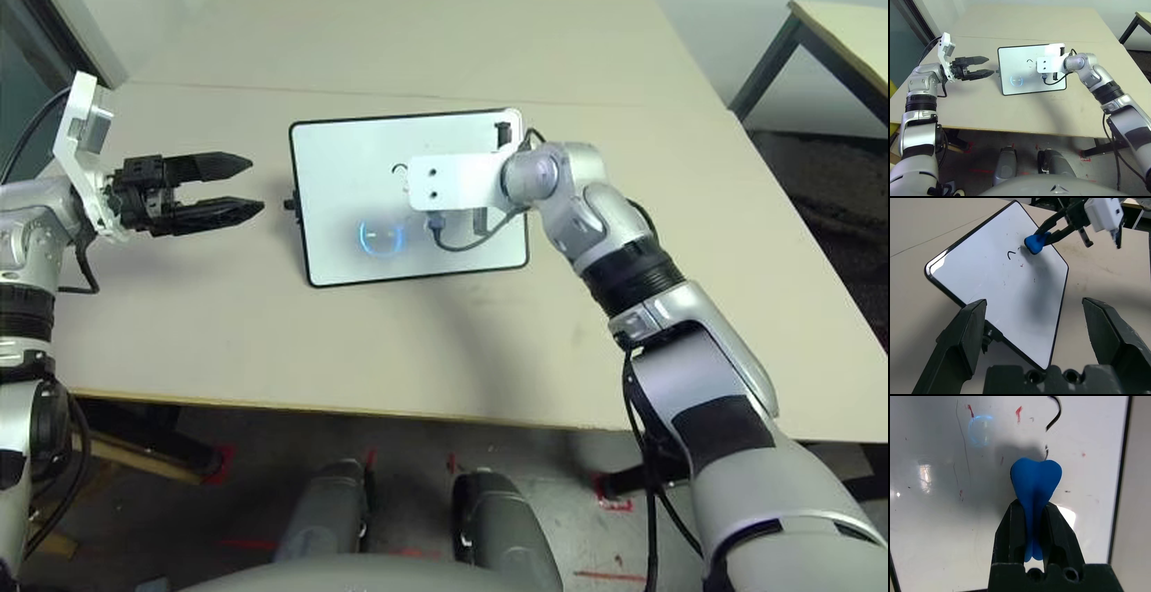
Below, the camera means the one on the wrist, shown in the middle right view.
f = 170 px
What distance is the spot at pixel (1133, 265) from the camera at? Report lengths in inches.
7.6in
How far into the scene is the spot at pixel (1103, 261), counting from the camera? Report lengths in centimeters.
19.4cm
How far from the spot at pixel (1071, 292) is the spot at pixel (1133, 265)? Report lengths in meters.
0.099m
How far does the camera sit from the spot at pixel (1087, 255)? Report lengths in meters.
0.201m
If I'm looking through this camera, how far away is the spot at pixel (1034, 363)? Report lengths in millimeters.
90mm
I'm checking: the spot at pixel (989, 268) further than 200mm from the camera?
no
